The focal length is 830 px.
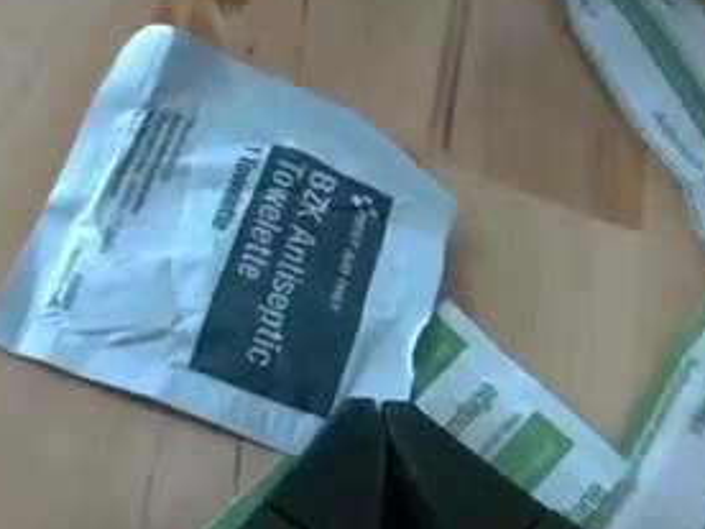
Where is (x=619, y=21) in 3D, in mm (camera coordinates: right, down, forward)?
(49, -45, 158)

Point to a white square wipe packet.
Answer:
(220, 249)

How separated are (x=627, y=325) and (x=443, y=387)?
0.034 metres

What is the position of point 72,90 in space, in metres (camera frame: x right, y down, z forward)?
(-0.041, -0.025, 0.119)

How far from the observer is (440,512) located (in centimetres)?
7.4

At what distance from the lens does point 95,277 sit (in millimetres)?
106

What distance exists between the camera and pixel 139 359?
0.103 metres

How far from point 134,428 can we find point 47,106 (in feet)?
0.161

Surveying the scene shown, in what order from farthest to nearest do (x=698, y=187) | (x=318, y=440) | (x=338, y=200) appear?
(x=698, y=187) > (x=338, y=200) > (x=318, y=440)

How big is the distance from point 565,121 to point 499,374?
0.166ft

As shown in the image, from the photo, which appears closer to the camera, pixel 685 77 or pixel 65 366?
pixel 65 366

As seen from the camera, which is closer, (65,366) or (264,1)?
(65,366)

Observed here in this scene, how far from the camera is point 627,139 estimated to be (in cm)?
14.6

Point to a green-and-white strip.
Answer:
[703,443]

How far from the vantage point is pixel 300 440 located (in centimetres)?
10.4

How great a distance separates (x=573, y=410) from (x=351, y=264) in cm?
3.8

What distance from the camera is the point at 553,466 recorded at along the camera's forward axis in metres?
0.113

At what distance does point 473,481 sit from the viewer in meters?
0.080

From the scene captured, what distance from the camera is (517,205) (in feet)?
0.435
